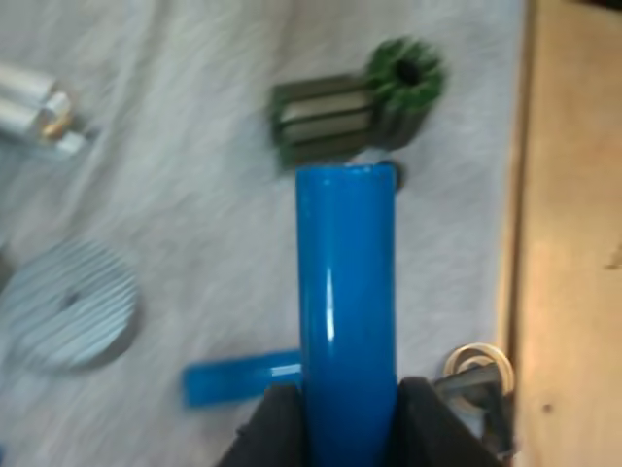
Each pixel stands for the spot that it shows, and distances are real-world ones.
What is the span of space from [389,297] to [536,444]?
0.22 meters

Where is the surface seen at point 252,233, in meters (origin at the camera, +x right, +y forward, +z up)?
(-0.035, 0.288, 0.005)

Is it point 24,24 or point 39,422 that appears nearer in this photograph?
point 39,422

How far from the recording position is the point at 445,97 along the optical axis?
0.33 metres

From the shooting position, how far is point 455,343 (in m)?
0.29

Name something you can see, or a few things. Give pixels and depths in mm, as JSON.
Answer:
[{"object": "blue cylinder", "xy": [347, 311], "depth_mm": 88}]

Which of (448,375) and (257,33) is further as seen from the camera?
(257,33)

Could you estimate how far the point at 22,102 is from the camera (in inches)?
10.54

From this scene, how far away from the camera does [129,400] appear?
254 millimetres

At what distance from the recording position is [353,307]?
0.09m

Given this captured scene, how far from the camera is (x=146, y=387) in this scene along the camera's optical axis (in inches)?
10.12

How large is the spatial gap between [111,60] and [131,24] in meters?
0.02

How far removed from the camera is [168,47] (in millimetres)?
313

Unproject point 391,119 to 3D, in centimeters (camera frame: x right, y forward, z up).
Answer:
(3.3, 28.9, 6.1)

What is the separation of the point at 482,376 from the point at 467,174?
110 mm

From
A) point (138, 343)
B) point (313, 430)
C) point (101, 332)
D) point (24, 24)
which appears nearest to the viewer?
point (313, 430)

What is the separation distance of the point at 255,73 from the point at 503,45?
14.9cm

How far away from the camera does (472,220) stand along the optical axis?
1.017ft
